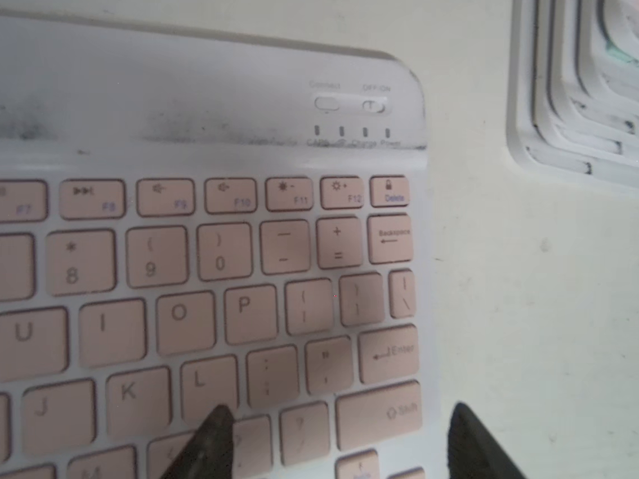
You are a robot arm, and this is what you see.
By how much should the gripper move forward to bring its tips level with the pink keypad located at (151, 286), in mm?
14 mm.
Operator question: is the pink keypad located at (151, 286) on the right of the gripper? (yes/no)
No.
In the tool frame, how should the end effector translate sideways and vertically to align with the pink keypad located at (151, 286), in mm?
Left by 47 mm and up by 29 mm.
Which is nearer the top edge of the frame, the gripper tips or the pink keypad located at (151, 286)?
The pink keypad located at (151, 286).
